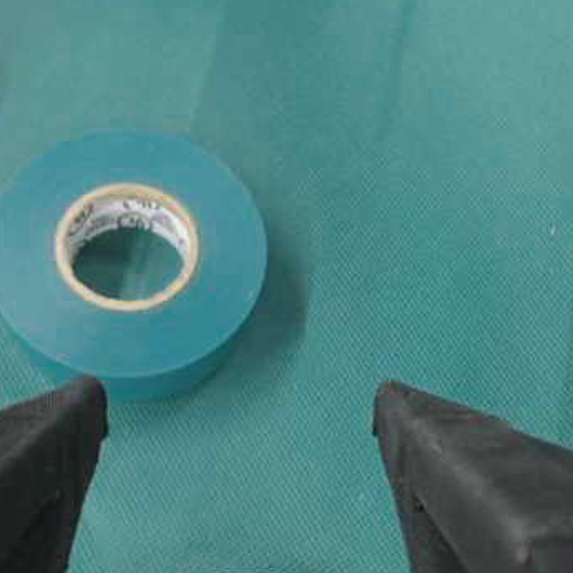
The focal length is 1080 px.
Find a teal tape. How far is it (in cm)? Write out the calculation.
Pixel: (97, 183)
Endpoints: (8, 186), (242, 323)
Size in pixels = √((242 − 8)² + (323 − 186)²) = 271 px
True size ≈ 7.1 cm
Distance = focal length × true size ÷ size in pixels = 1080 × 7.1 ÷ 271 = 28.3 cm
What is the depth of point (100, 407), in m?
0.152
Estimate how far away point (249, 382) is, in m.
0.283
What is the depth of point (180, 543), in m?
0.266
